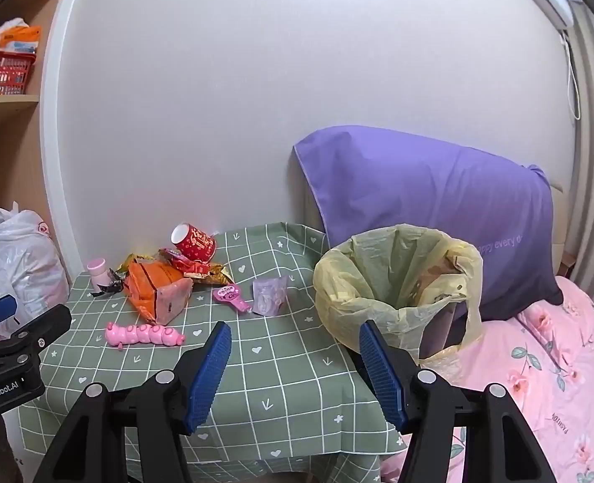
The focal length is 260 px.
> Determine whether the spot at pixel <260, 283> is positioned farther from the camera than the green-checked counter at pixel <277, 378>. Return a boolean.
true
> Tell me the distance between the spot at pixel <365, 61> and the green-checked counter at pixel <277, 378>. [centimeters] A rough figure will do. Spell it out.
sixty-eight centimetres
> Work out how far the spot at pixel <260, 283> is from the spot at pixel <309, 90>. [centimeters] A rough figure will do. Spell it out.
forty-three centimetres
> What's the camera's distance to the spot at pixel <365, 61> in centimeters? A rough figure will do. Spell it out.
fifty centimetres
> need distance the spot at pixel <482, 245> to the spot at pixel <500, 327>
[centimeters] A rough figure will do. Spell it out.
twenty-six centimetres
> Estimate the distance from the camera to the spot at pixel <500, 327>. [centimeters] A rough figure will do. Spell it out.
fifty-six centimetres
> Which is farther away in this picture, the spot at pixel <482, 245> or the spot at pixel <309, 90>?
the spot at pixel <482, 245>
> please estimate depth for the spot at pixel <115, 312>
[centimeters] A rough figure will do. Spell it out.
forty centimetres
